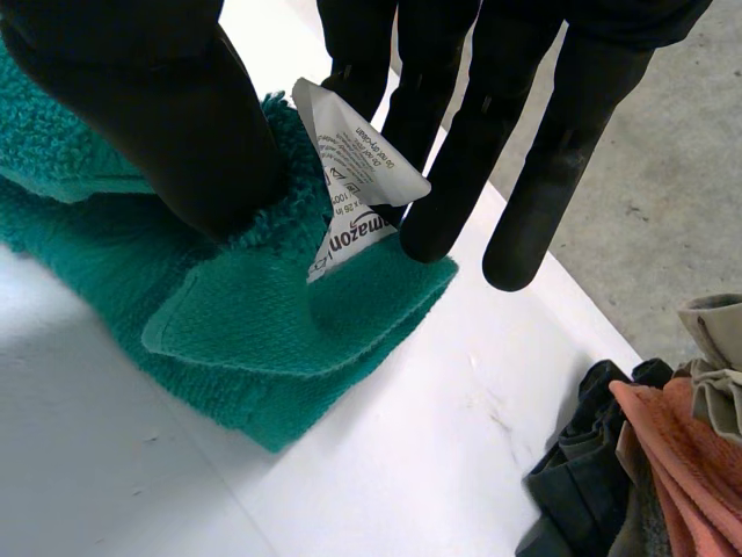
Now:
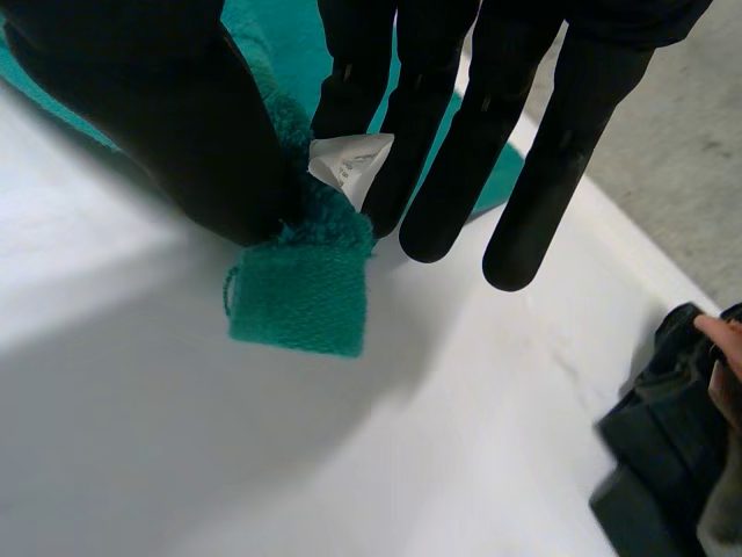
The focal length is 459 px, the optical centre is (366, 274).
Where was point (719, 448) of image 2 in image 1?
[620, 504]
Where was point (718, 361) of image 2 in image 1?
[625, 422]
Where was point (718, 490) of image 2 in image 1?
[617, 541]
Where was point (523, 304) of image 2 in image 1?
[468, 364]
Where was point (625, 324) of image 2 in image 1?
[554, 377]
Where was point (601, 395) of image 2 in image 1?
[530, 450]
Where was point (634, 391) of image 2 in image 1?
[558, 445]
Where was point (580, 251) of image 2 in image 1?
[519, 307]
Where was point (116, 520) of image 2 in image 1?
out of view
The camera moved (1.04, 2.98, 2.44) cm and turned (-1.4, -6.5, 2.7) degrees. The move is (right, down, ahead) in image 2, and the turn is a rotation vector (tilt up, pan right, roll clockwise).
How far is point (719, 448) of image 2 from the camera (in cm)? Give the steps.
In image 1: (620, 504)
Lens distortion: small
With the camera's turn undone = (620, 504) rotated by (1.4, 6.5, -2.7) degrees = (701, 493)
Parallax in y = 493 − 448 = 45 px
Pixels from centre = 493 − 274 = 219 px
Depth = (focal length × move down − pixels from centre × move ahead) / parallax = (459 × 2.98 − 219 × 2.44) / 45 = (1367.82 − 534.36) / 45 = 833.46 / 45 = 18.5 cm
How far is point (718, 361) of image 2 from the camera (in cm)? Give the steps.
In image 1: (625, 422)
Lens distortion: small
With the camera's turn undone = (625, 422) rotated by (1.4, 6.5, -2.7) degrees = (703, 406)
Parallax in y = 406 − 361 = 45 px
Pixels from centre = 406 − 274 = 132 px
Depth = (focal length × move down − pixels from centre × move ahead) / parallax = (459 × 2.98 − 132 × 2.44) / 45 = (1367.82 − 322.08) / 45 = 1045.74 / 45 = 23.2 cm
